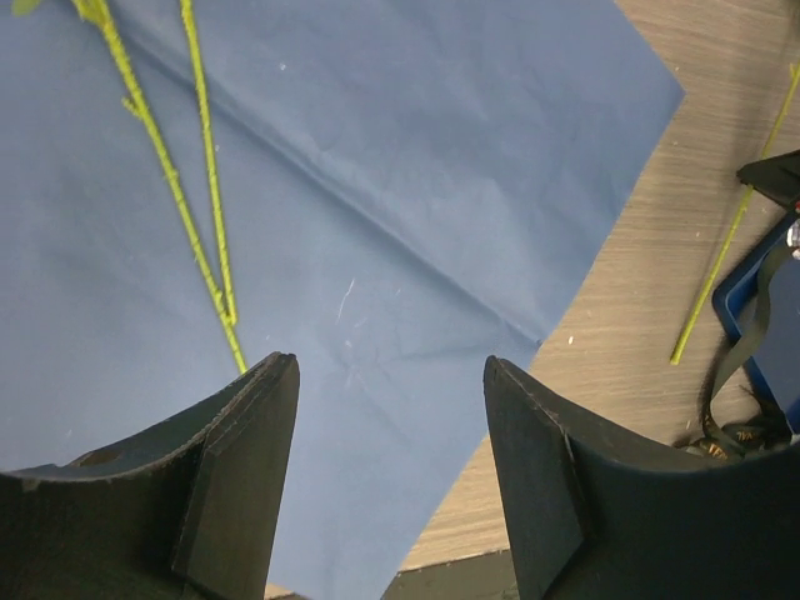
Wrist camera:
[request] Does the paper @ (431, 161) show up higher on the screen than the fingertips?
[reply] yes
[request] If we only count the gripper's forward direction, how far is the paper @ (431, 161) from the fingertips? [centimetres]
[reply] 23.1
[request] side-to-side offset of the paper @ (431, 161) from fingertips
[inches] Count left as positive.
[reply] -1.1
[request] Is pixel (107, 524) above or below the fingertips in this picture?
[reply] below
